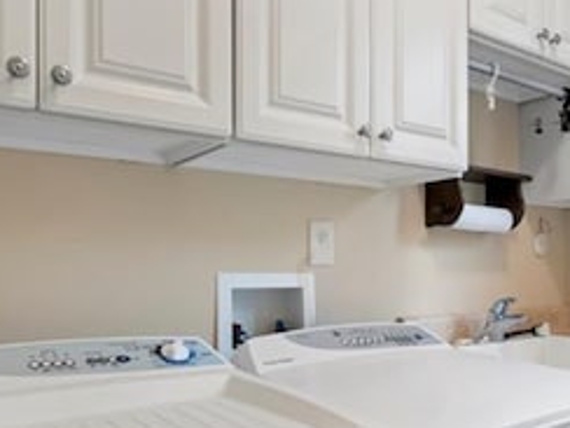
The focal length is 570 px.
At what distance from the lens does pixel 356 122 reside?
1431mm

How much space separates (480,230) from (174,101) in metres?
1.32

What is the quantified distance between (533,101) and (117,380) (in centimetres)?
201

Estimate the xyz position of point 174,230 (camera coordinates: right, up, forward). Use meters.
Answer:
(-0.29, -0.05, 1.52)

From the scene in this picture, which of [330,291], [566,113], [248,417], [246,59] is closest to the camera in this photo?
[248,417]

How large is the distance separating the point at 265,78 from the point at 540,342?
4.97 feet

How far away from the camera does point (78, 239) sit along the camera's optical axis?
1.39 meters

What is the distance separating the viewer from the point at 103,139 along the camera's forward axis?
4.32 feet

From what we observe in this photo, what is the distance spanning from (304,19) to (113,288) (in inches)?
31.0

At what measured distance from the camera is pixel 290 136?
4.33ft

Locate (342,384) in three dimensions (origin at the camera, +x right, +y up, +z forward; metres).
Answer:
(0.12, -0.36, 1.18)

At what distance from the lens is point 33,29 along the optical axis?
41.4 inches

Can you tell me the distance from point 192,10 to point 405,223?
107 cm

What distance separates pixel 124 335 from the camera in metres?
1.42

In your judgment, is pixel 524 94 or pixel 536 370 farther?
pixel 524 94

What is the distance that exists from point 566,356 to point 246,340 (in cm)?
129

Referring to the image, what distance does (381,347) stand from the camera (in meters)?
1.53

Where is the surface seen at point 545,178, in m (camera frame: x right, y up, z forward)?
(1.06, 0.13, 2.27)

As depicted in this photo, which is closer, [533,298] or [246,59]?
[246,59]

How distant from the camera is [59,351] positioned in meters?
1.14

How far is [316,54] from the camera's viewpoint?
138 centimetres

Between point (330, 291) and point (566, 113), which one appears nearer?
point (330, 291)

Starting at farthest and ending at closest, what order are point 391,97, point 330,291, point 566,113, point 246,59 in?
point 566,113 > point 330,291 > point 391,97 > point 246,59
